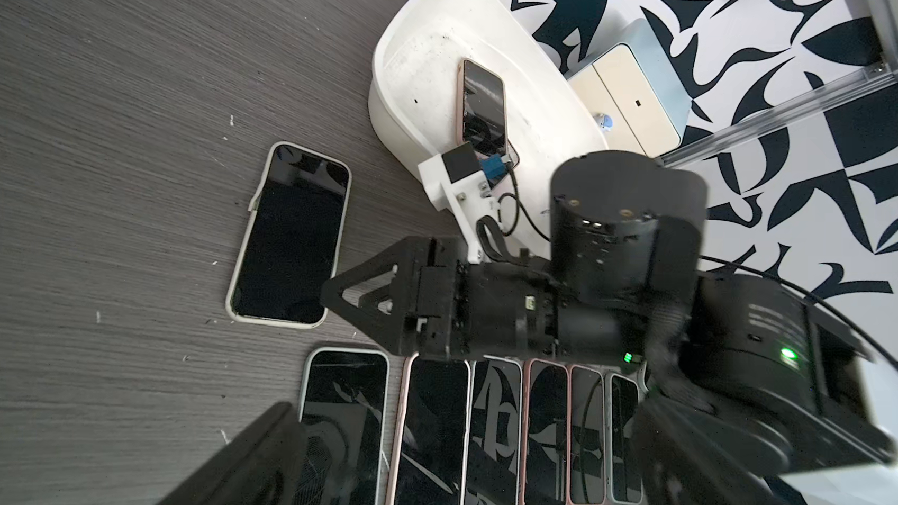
**Question:** Figure out whether the off-white storage box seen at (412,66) lies left or right of the hand.
**Answer:** left

**Question:** Estimate how much forward motion is left before the fingertips draw even with the off-white storage box.
**Answer:** roughly 0.437 m

**Question:** Fingertips: closer than 0.3 m to the dark phone seen at (482,107)? Answer yes or no.
**Answer:** no

**Question:** Fingertips to the cream-cased phone seen at (291,236), what's the distance?
**Answer:** roughly 0.271 m

**Question:** In the wrist camera's image, what's the vertical gap between the off-white storage box and the gripper's pointing direction?
**Answer:** up 0.050 m

